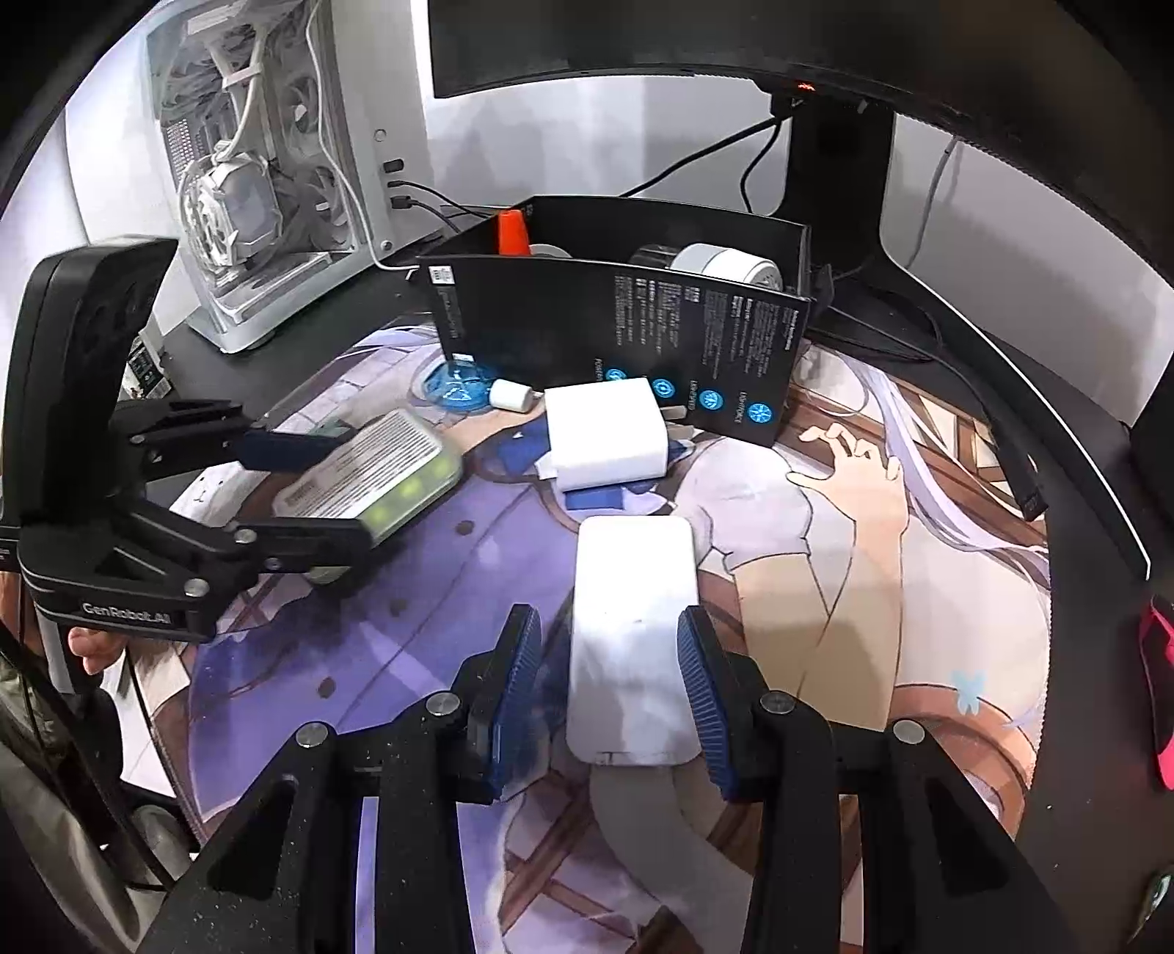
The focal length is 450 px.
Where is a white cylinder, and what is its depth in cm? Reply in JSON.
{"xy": [723, 265], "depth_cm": 18.8}
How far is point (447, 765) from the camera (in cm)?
6.5
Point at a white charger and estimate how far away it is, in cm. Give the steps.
Location: (606, 434)
Opposite edges: (549, 441), (665, 426)
Apparent size = √((665 - 549)² + (441 - 426)²) = 117 px
Actual size ≈ 4.2 cm
Distance from the camera = focal length × actual size / apparent size = 450 × 4.2 / 117 = 16.2 cm
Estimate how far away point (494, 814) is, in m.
0.105
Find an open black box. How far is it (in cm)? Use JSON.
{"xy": [624, 323], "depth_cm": 17.0}
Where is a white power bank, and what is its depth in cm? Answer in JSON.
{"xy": [633, 639], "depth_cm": 13.2}
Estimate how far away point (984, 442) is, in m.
0.193
